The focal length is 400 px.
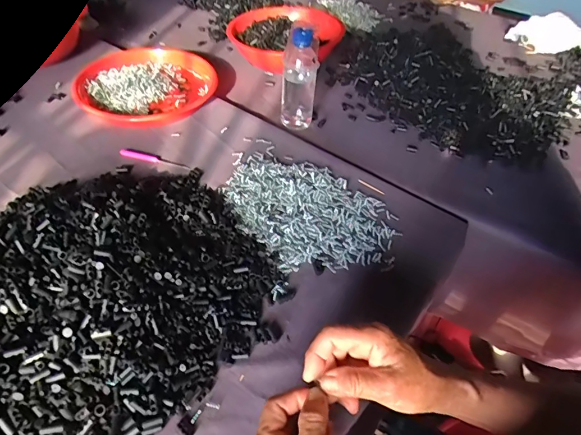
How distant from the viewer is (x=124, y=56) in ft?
2.681

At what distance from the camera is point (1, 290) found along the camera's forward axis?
16.01 inches

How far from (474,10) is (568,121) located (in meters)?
0.551

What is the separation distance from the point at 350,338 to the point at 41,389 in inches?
11.19

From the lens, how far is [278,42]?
83.3 centimetres

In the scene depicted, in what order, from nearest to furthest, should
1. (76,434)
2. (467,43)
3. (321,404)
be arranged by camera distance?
(321,404) < (76,434) < (467,43)

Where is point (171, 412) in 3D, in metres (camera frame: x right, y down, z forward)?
(-0.112, 0.184, 0.374)

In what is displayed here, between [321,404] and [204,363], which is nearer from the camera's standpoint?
[321,404]

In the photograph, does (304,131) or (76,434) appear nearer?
(76,434)

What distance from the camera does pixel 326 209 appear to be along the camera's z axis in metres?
0.581

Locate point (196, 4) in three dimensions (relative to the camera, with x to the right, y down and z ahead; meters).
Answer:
(-0.256, -0.583, 1.085)

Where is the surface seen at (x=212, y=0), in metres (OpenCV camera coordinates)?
(-0.212, -0.590, 1.077)

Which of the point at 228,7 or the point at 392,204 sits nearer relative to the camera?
the point at 392,204

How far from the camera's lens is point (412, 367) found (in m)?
0.317

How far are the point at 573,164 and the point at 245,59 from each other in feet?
2.234

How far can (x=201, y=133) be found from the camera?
687 millimetres

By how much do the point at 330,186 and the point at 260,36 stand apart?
439 millimetres

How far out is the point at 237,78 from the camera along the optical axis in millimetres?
854

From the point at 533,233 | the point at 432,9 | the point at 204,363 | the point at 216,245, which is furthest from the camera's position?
the point at 432,9

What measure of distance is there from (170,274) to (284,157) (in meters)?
0.293

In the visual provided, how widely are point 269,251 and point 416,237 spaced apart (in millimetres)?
212

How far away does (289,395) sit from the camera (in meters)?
0.328

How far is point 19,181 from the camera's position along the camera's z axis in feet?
1.881
